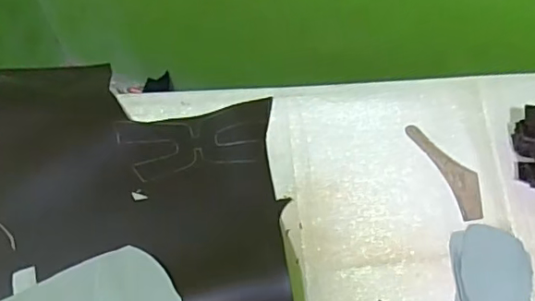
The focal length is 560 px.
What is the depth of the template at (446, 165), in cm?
74.5
